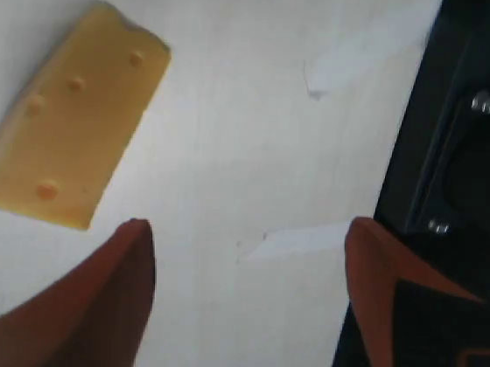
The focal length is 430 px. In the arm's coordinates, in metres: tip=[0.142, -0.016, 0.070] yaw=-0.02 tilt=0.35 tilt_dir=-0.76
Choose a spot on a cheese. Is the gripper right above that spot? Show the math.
Cheese: pixel (58, 146)
Spot straight below the gripper: (201, 111)
Gap right in the image ≈ -0.049 m
Gap up in the image ≈ 0.017 m (measured in the arm's xy plane; from this camera angle, the point appears below the landing spot)
Image right, in the arm's axes = (cos(yaw), sin(yaw)) = (cos(-0.02), sin(-0.02)) = (1.000, -0.020)
Image up, in the arm's axes = (-sin(yaw), cos(yaw)) = (0.020, 1.000)
Move = gap right * image right + gap up * image up = -0.049 * (1.000, -0.020) + 0.017 * (0.020, 1.000) = (-0.049, 0.018) m
Goal = tip + move = (0.142, -0.016) + (-0.049, 0.018) = (0.093, 0.002) m
Distance to move = sqrt((-0.049)^2 + 0.018^2) = 0.052 m
Lined up (within 0.02 m)? 0.052 >= 0.02, so no
